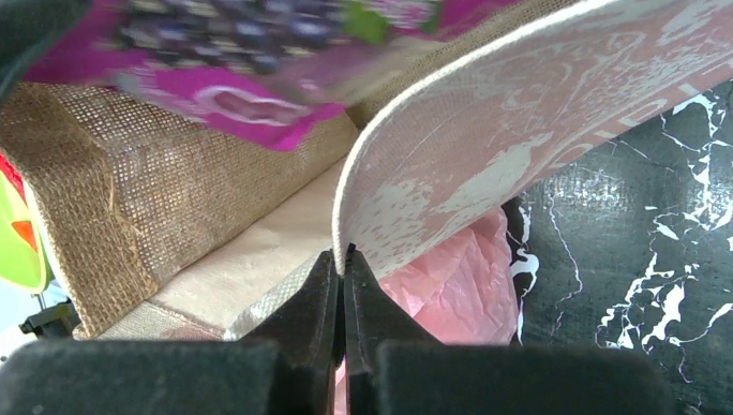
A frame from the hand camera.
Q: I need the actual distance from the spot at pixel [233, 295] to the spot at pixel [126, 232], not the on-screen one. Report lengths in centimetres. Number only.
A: 5.1
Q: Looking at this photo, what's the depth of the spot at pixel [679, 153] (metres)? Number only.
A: 0.269
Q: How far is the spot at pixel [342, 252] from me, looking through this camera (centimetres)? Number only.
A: 12.5
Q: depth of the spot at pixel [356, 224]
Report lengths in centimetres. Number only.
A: 13.2
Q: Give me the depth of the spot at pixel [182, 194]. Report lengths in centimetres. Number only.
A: 20.7
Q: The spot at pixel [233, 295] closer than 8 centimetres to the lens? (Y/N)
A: N
